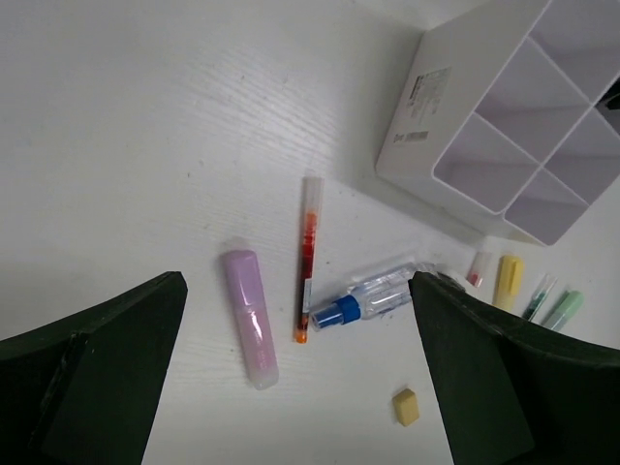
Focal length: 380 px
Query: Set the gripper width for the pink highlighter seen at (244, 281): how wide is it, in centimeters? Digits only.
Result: 2.3
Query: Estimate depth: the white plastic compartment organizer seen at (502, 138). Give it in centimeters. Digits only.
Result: 28.2
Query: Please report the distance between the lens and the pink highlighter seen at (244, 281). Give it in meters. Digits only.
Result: 0.279
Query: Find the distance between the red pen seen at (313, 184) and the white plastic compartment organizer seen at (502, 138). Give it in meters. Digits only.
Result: 0.147
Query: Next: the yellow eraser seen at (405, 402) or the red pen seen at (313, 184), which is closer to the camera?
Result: red pen
